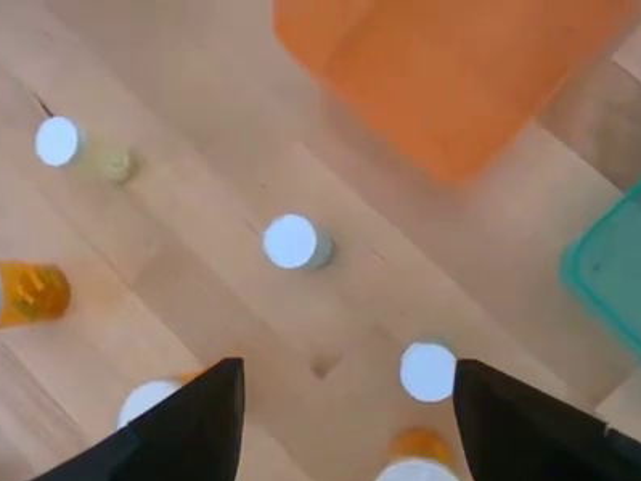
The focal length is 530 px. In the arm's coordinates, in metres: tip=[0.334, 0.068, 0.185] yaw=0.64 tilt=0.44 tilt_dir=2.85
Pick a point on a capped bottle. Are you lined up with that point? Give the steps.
Capped bottle: at (428, 372)
Where the gripper would land: (421, 318)
Offset right in the picture ~ 0.007 m
Offset up in the picture ~ -0.020 m
Picture right, in the arm's axes = (cos(yaw), sin(yaw)) = (cos(0.64), sin(0.64)) = (0.802, 0.597)
Picture up, in the arm's axes = (-sin(yaw), cos(yaw)) = (-0.597, 0.802)
Move = offset right * picture right + offset up * picture up = 0.007 * (0.802, 0.597) + (-0.020) * (-0.597, 0.802) = (0.018, -0.012) m
New position = tip + move = (0.334, 0.068) + (0.018, -0.012) = (0.352, 0.056) m
Length of the move = sqrt(0.018**2 + (-0.012)**2) = 0.022 m
Lined up (within 0.02 m)? 0.022 >= 0.02, so no
